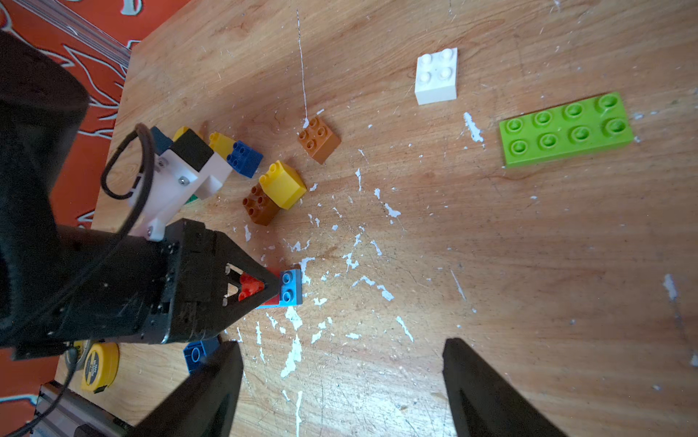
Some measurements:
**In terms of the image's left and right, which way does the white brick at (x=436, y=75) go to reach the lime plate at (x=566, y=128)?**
right

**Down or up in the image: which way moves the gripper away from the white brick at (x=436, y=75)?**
down

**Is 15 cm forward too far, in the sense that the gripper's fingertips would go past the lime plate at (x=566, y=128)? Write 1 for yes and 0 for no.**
1

